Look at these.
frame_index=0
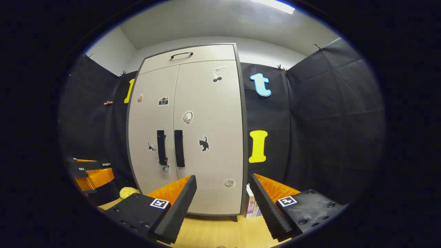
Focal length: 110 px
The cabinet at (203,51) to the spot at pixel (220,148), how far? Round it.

about 49 centimeters

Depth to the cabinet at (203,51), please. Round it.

about 40 centimeters

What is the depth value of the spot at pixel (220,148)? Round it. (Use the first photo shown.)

about 37 centimeters

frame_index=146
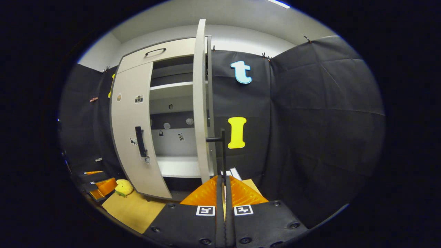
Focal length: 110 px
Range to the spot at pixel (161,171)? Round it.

about 46 centimeters

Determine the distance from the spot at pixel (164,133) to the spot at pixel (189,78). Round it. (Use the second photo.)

about 45 centimeters

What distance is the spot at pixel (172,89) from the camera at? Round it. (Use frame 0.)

about 39 centimeters

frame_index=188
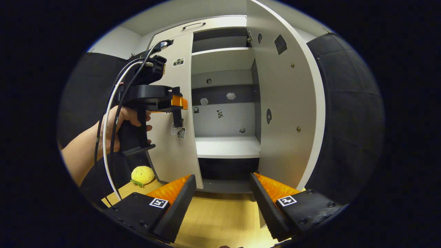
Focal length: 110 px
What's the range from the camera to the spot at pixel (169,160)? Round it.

about 40 centimeters

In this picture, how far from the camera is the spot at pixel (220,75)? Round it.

about 59 centimeters

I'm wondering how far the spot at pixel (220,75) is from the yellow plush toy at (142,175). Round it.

about 90 centimeters

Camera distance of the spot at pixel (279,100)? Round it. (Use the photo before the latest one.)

about 74 centimeters

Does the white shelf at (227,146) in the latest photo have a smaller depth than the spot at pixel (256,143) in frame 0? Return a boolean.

true

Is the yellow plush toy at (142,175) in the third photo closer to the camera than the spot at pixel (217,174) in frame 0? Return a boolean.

false

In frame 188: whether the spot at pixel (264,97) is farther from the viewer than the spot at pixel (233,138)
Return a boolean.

false

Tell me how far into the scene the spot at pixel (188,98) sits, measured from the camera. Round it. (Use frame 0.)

about 38 centimeters

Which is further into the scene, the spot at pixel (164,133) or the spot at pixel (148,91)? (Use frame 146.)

the spot at pixel (164,133)

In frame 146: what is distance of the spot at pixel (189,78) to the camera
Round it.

about 65 centimeters

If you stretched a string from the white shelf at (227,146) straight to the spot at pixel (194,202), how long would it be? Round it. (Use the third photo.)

about 39 centimeters

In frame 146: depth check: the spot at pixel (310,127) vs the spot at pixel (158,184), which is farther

the spot at pixel (310,127)

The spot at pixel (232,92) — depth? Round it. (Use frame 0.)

about 38 centimeters

